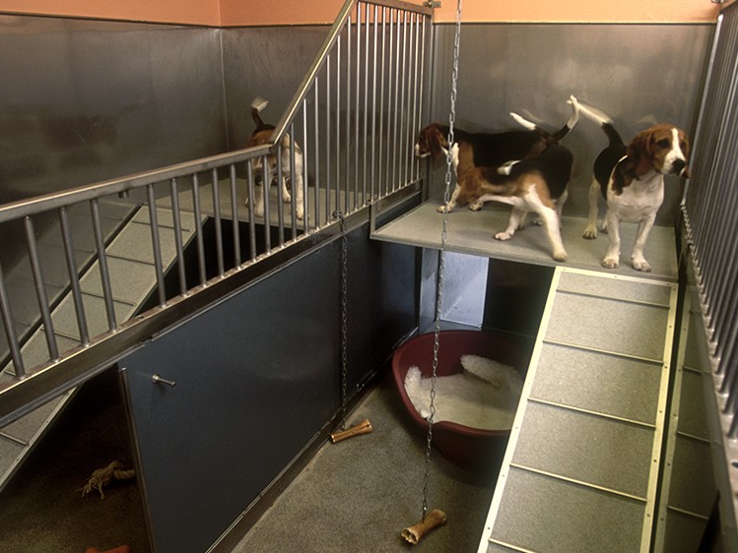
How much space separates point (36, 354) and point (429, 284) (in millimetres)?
2113

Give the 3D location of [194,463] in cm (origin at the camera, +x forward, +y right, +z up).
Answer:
(176, -54, -58)

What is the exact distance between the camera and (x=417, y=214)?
2.92 metres

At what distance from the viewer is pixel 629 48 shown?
2583 millimetres

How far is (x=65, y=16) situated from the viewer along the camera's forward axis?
2423 millimetres

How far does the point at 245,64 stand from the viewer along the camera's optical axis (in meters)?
3.33

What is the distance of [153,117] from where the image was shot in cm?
296

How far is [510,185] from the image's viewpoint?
2.27 metres

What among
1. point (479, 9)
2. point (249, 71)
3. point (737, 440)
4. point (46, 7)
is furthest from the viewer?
point (249, 71)

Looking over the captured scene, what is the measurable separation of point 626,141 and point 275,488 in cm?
221

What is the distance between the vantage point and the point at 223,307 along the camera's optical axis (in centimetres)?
175

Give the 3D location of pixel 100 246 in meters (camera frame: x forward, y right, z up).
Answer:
(1.30, -0.62, 0.07)

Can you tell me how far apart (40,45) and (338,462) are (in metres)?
2.16

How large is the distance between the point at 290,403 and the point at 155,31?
6.68ft

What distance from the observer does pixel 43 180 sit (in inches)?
95.8

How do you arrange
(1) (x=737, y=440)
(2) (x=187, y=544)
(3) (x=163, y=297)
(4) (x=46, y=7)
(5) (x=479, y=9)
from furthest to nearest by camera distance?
(5) (x=479, y=9), (4) (x=46, y=7), (2) (x=187, y=544), (3) (x=163, y=297), (1) (x=737, y=440)

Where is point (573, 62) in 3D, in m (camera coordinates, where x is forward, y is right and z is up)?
(2.69, 0.95, 1.00)

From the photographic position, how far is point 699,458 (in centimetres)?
140

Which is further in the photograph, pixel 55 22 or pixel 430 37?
pixel 430 37

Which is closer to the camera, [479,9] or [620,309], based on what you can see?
[620,309]

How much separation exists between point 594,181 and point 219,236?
1.67 metres

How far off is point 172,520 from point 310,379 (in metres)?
0.80
